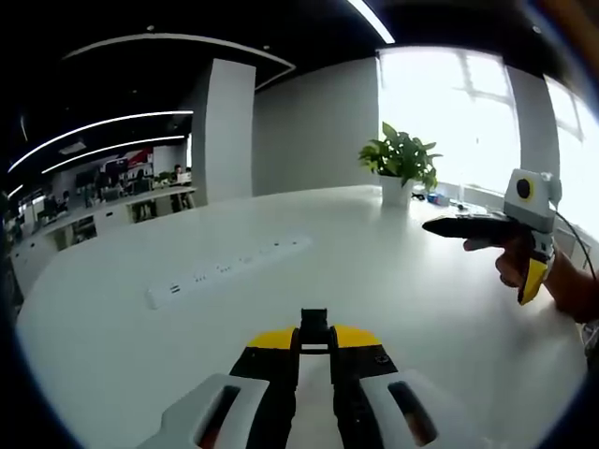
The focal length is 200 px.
[INFO] the spot at (x=396, y=108) depth (centimetres): 185
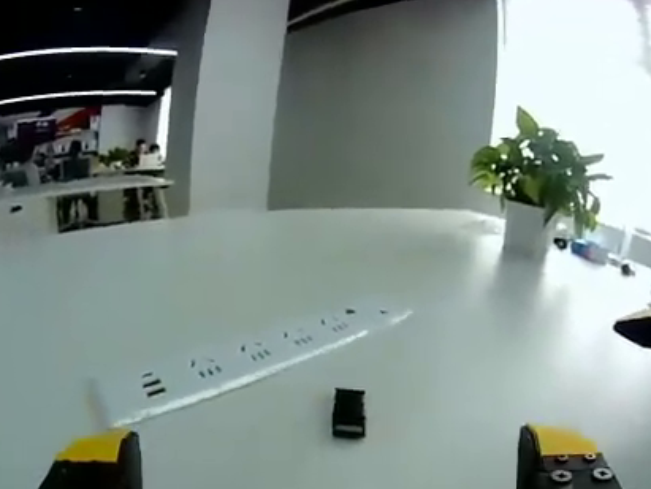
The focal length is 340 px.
[INFO] the spot at (x=208, y=111) depth (centimetres): 217
